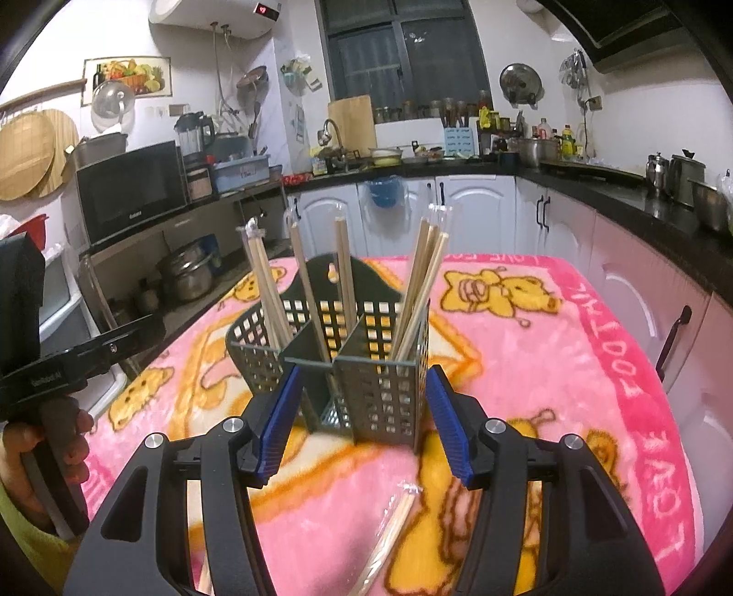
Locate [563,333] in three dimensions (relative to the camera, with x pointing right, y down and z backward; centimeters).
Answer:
(28.2, 4.6, -32.4)

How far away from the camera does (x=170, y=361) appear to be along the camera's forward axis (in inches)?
16.19

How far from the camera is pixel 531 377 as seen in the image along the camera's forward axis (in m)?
0.276

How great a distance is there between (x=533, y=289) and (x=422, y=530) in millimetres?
432

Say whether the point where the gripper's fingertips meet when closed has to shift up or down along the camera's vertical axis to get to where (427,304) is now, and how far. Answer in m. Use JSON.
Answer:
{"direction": "up", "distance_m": 0.034}

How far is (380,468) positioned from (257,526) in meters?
0.126

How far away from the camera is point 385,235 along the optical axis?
1.493m

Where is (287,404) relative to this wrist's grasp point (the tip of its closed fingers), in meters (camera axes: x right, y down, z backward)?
(-0.029, 0.002, 0.032)

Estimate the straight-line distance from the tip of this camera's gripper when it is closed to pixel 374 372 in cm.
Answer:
7.1

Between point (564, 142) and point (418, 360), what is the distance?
66.29 inches

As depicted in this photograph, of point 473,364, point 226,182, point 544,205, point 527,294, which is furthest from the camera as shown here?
point 226,182

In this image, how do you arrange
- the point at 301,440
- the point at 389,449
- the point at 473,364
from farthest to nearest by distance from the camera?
the point at 473,364 → the point at 301,440 → the point at 389,449

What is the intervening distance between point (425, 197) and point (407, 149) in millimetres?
620

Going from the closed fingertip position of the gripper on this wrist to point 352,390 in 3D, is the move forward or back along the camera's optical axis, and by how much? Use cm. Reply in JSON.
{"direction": "forward", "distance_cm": 8.6}

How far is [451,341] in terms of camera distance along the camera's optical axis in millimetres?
364

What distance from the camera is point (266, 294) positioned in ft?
0.917

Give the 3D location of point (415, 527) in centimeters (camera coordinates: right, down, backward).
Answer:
(4.1, 17.7, -16.5)

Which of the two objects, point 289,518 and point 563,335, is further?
point 563,335

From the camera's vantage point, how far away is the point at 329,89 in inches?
63.82

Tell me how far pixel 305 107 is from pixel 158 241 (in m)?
1.434

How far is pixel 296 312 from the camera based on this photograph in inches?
11.35

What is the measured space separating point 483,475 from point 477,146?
193.5 cm

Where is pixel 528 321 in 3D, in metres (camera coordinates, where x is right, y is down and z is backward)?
(0.244, 0.029, -0.366)

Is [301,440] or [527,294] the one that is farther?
[527,294]

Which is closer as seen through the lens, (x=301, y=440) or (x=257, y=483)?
(x=257, y=483)

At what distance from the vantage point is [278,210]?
1.562 meters

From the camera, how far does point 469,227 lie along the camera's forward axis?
4.373 ft
